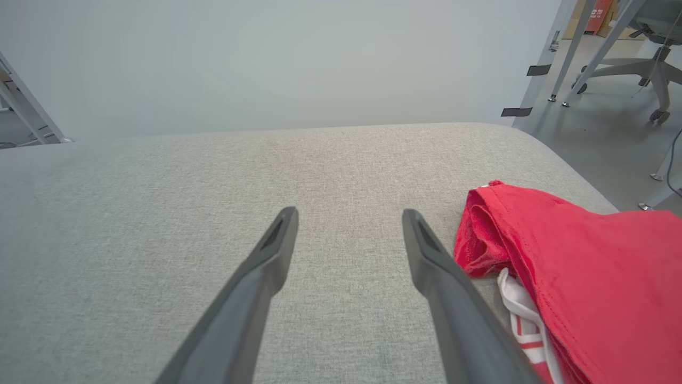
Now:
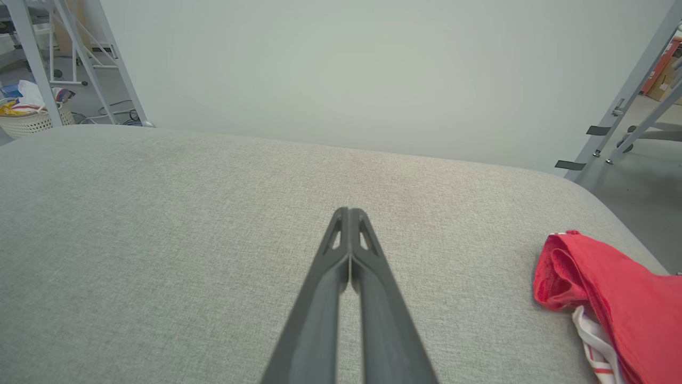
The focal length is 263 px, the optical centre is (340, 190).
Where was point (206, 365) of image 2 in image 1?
out of view
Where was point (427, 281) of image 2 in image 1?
[329, 269]
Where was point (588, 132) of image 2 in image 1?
[528, 73]
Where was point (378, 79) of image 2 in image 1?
[297, 49]
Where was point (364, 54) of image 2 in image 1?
[274, 22]
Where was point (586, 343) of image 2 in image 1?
[512, 313]
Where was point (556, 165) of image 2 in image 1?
[502, 114]
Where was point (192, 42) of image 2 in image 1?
[84, 40]
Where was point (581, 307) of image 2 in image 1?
[505, 270]
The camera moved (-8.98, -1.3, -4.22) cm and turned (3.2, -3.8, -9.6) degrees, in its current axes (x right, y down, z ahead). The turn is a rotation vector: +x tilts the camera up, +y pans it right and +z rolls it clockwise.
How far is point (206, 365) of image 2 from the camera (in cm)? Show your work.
In image 1: out of view, so can't triangulate
Estimated depth ≈ 19.2 cm
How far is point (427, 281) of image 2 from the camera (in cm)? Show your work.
In image 1: (329, 269)
Lens distortion: small
With the camera's turn undone = (329, 269) rotated by (-3.2, 3.8, 9.6) degrees = (332, 283)
Disparity in x = 332 − 427 = -95 px
Pixels from centre = 332 − 340 = -8 px
Depth = (focal length × move right − pixels from centre × move ahead) / disparity = (263 × (-8.98) − (-8) × (-4.22)) / (-95) = (-2361.74 − 33.76) / (-95) = -2395.5 / (-95) = 25.2 cm
